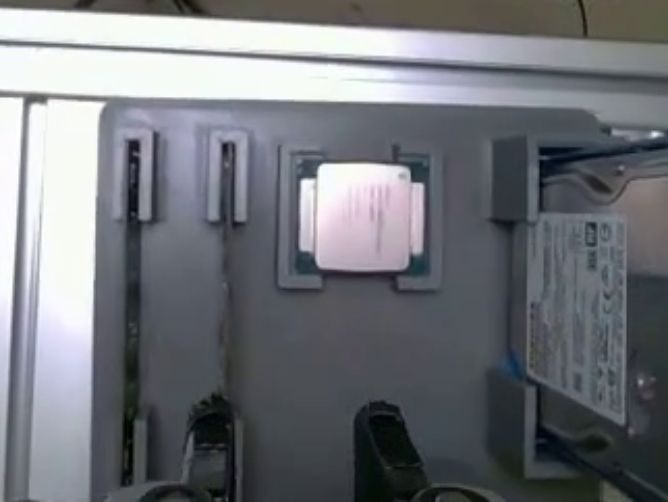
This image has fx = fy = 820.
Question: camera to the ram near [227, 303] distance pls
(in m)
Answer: Close to 0.325 meters.

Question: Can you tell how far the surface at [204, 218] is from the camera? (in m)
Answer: I'd estimate 0.325 meters.

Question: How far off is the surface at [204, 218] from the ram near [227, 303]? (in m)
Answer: About 0.035 meters.

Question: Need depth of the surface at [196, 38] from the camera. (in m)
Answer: Depth: 0.328 meters.

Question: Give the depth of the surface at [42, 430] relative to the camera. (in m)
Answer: Around 0.325 meters.

